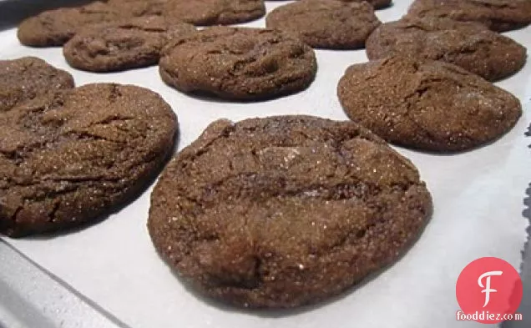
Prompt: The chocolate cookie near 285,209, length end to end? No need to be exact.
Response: 8 centimeters

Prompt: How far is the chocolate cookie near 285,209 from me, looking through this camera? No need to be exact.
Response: 21 centimeters

